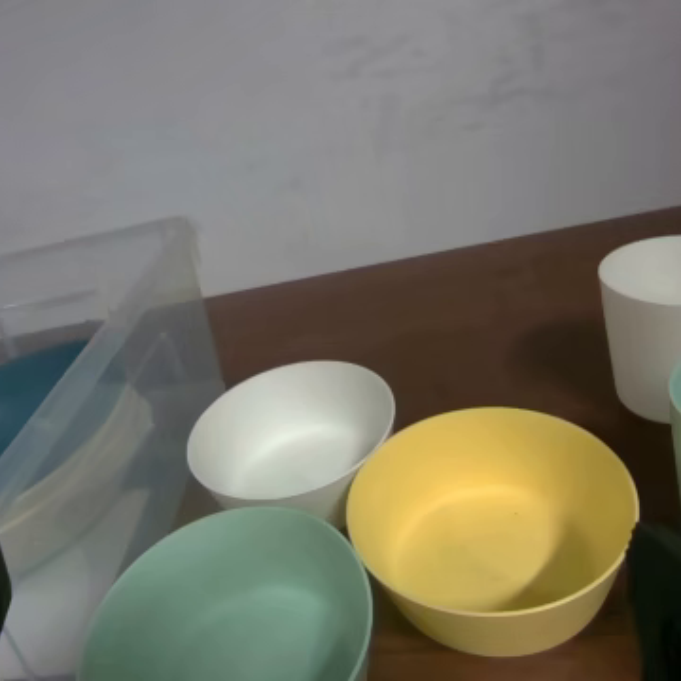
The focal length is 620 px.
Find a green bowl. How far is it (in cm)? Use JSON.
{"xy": [237, 606], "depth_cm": 29.6}
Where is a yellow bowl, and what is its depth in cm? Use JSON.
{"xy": [492, 498], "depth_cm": 31.7}
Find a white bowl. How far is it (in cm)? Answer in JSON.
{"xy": [282, 437], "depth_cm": 40.1}
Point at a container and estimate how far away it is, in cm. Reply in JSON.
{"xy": [76, 492], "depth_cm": 27.8}
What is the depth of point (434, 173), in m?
0.570
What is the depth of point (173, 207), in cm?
61.0
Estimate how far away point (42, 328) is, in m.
0.460
